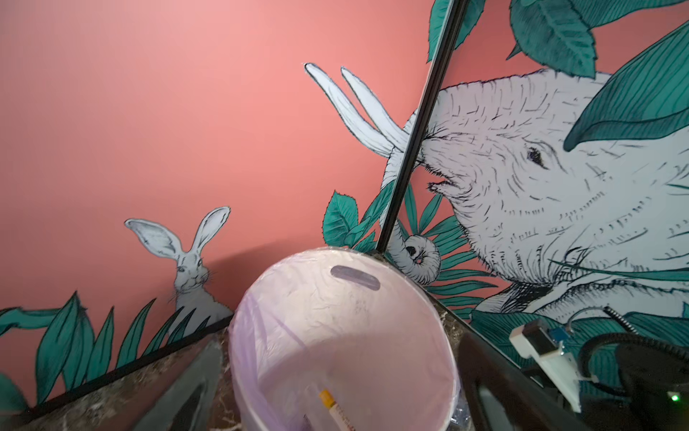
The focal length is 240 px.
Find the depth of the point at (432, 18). 64.8 cm
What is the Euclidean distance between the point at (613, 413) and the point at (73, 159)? 72.9 cm
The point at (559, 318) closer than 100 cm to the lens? Yes
